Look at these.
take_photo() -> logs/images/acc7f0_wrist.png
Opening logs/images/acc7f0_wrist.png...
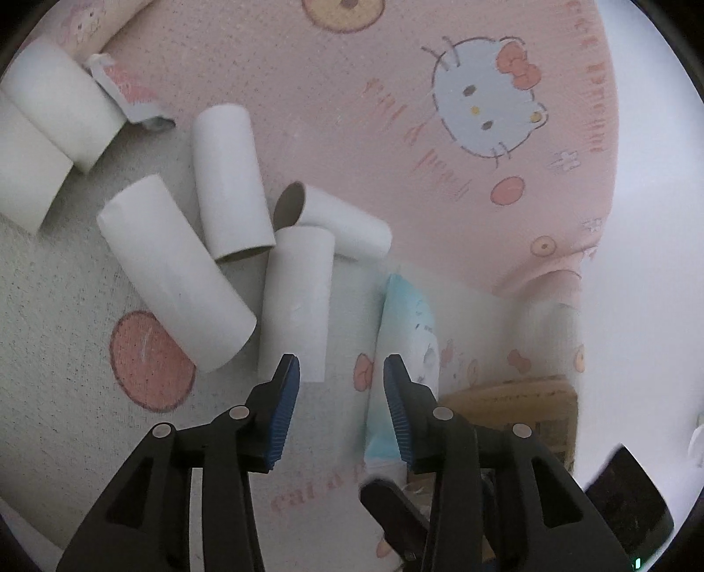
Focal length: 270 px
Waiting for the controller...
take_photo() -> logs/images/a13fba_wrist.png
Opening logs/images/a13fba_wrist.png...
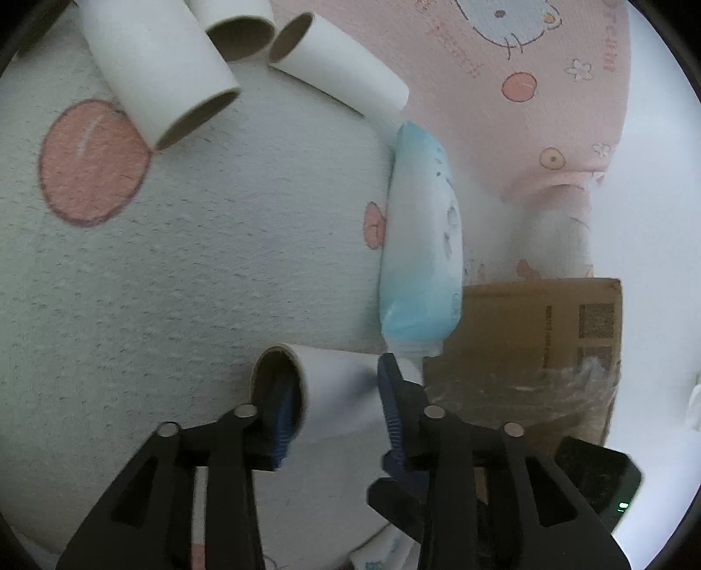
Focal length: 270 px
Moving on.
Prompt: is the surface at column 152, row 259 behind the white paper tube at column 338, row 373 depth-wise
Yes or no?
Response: no

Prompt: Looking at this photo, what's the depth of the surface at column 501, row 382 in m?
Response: 0.187

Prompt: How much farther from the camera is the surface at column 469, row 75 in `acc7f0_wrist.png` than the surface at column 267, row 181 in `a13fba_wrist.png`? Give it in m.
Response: 0.066

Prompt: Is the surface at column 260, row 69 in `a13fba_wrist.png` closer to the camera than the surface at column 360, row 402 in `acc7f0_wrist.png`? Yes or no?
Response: yes

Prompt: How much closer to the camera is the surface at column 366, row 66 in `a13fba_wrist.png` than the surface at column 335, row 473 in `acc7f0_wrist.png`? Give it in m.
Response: 0.075

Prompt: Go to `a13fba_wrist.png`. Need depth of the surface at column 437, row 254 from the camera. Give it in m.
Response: 0.169

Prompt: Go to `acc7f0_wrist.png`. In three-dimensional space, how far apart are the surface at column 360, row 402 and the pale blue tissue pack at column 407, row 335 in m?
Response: 0.077

